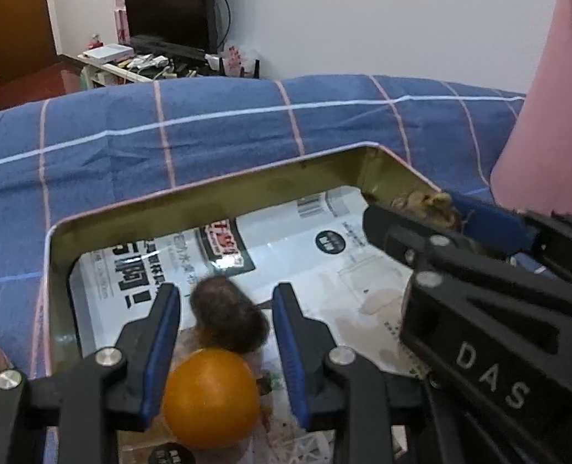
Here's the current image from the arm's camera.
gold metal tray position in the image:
<179, 198>
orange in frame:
yes
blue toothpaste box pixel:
no blue toothpaste box visible
